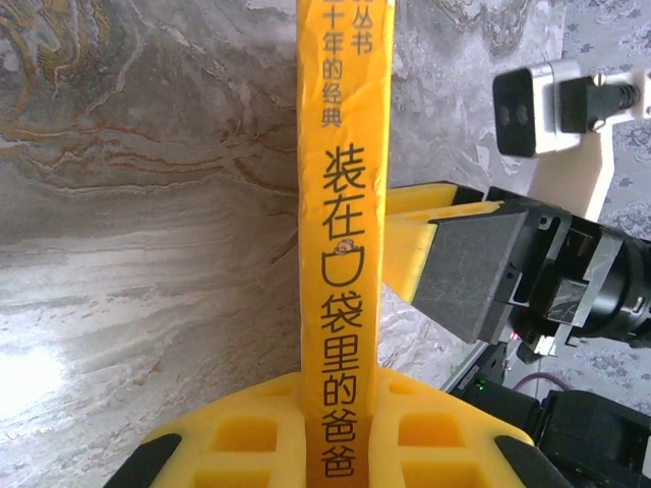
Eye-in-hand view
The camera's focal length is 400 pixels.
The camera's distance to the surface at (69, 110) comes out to 11.8 centimetres.
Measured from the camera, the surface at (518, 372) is 60.4 centimetres away.
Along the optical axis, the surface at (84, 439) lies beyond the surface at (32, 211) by 2.2 centimetres.
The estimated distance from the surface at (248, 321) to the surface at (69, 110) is 10.8 centimetres.
